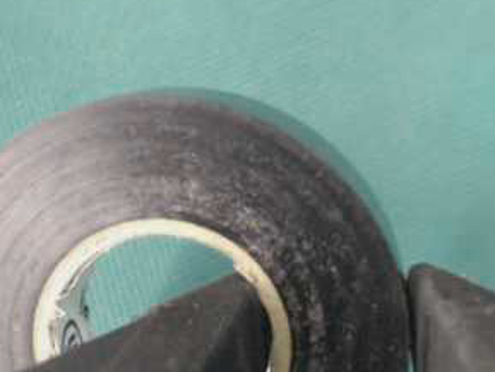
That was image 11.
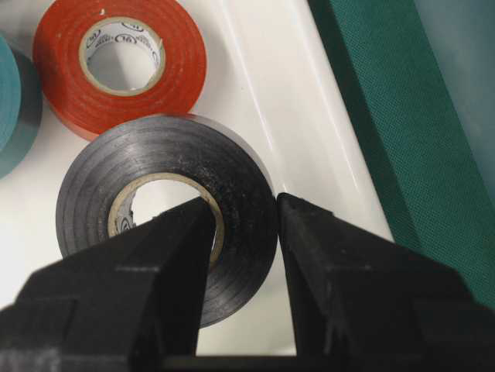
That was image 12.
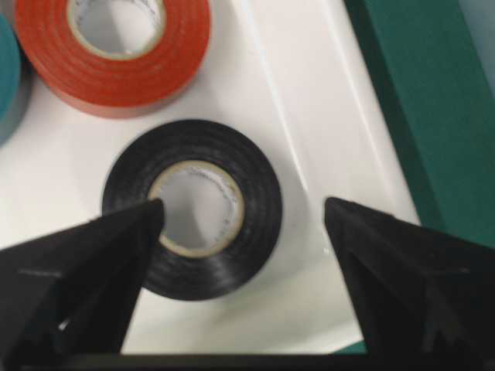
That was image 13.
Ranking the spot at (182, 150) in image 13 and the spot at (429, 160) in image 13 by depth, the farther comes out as the spot at (429, 160) in image 13.
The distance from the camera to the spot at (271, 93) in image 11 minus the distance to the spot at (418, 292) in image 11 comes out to 0.07 m.
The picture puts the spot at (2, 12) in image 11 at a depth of 0.22 m.
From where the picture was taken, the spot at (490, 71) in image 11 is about 0.22 m away.
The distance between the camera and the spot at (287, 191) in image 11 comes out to 0.15 m.
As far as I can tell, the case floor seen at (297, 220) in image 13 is 0.22 m from the camera.
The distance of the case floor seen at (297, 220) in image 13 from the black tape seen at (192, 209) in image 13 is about 0.05 m.
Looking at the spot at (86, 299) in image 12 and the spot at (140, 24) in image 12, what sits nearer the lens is the spot at (86, 299) in image 12.
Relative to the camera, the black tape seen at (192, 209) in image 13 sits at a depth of 0.21 m.
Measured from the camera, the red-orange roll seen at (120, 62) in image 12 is 0.22 m away.
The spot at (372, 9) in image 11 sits 0.22 m from the camera.
